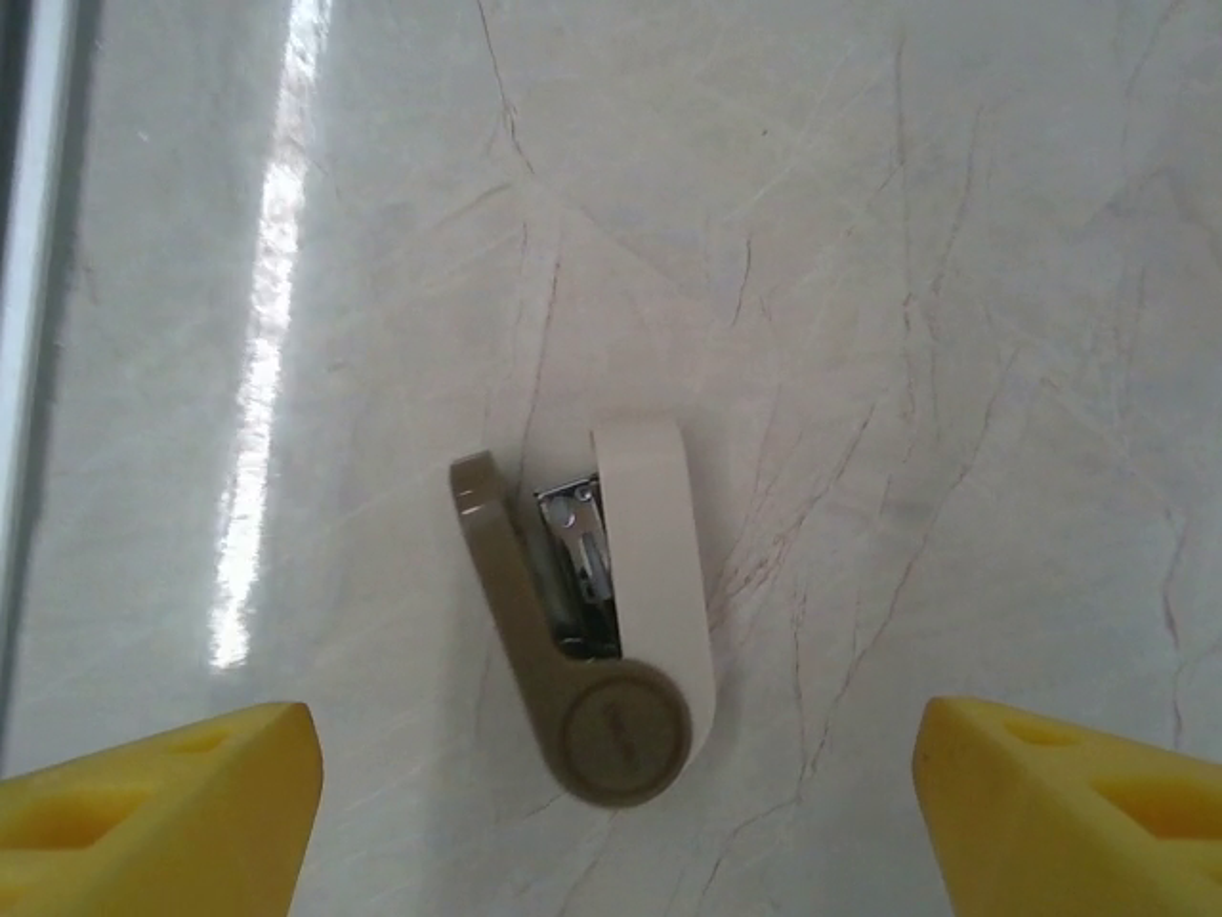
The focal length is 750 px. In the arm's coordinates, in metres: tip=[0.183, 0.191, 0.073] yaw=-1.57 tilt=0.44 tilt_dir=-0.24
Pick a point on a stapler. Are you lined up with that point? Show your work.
Stapler: at (596, 593)
Spot straight below the gripper: (590, 664)
Error right in the image ≈ 0.002 m
Error up in the image ≈ 0.010 m
Image right, in the arm's axes = (cos(yaw), sin(yaw)) = (cos(-1.57), sin(-1.57)) = (0.001, -1.000)
Image up, in the arm's axes = (-sin(yaw), cos(yaw)) = (1.000, 0.001)
Move = error right * image right + error up * image up = 0.002 * (0.001, -1.000) + 0.010 * (1.000, 0.001) = (0.010, -0.002) m
Goal = tip + move = (0.183, 0.191) + (0.010, -0.002) = (0.193, 0.189) m
Distance to move = sqrt(0.010^2 + (-0.002)^2) = 0.010 m
Lined up (within 0.02 m)? 0.010 < 0.02, so yes
